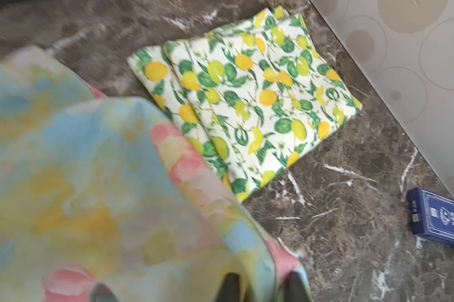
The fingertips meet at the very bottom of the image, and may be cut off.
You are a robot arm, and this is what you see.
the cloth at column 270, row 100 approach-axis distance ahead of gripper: 0.226 metres
